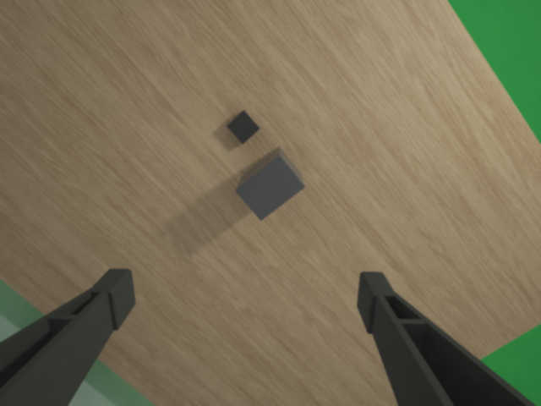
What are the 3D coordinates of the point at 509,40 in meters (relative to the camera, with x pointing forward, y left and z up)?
(1.181, -0.846, 0.577)

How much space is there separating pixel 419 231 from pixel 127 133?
404 millimetres

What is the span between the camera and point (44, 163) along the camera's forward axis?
43.6cm

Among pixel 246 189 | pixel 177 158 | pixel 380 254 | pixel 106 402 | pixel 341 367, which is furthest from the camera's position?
pixel 106 402

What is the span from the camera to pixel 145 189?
443mm

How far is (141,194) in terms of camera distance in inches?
17.53

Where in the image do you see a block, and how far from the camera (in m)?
(243, 127), 0.402 m

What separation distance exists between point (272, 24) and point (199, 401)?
22.32 inches

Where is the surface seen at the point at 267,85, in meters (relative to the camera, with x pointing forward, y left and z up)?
(0.401, 0.004, 0.141)

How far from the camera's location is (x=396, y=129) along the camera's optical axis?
0.412m

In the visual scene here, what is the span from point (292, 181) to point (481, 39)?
1.227m

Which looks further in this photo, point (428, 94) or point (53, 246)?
point (53, 246)

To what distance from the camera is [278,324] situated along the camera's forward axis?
0.500 metres

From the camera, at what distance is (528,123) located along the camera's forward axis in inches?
49.71

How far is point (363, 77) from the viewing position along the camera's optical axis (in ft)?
1.298

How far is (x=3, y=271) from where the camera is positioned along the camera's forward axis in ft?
1.590

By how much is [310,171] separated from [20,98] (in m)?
0.372
